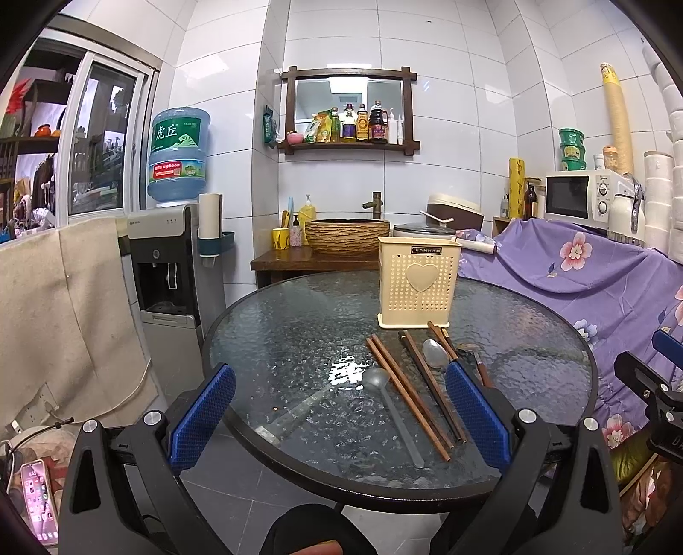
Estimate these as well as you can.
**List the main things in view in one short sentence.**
There is a round glass table with chopsticks, spoons and a cream holder, plus a water dispenser, a woven basin, a mirror and a microwave.

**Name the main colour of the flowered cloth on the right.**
Purple

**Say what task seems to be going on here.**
Sorting utensils into a holder

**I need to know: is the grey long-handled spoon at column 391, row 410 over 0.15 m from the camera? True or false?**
True.

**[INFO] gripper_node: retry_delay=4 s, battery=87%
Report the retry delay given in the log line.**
4 s

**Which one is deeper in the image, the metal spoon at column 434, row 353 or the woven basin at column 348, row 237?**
woven basin

